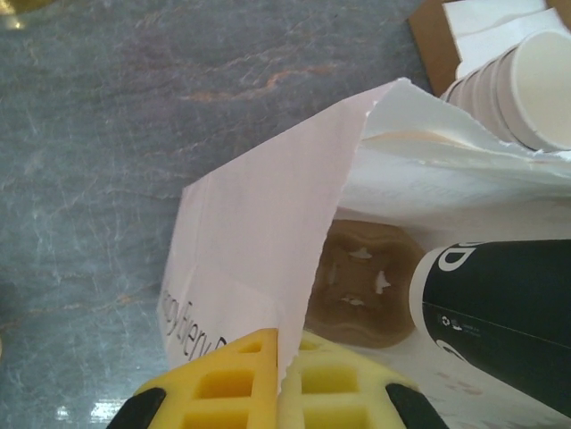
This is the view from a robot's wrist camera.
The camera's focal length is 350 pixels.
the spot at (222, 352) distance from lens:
0.08 m.
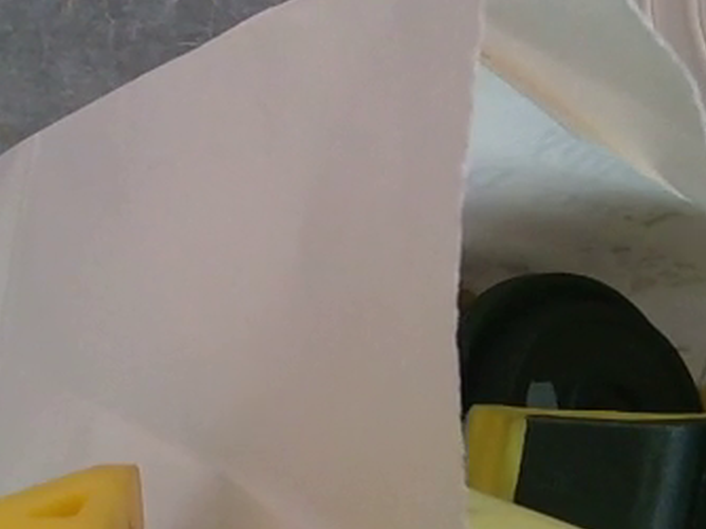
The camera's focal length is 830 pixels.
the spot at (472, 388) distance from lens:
0.23 m.
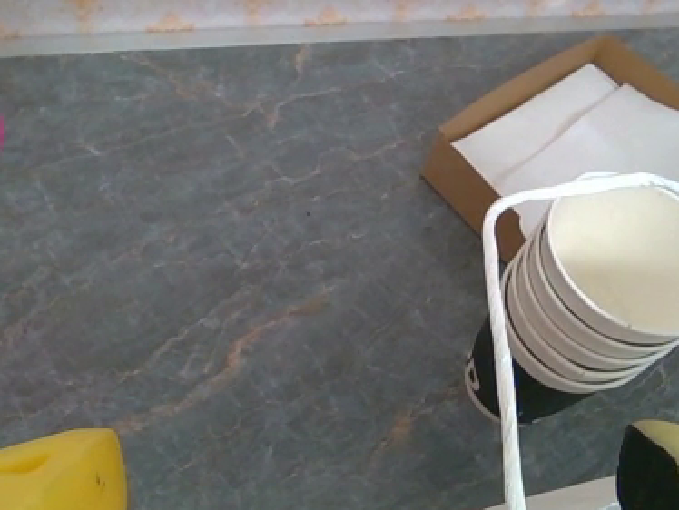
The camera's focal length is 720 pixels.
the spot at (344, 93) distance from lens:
0.59 m.
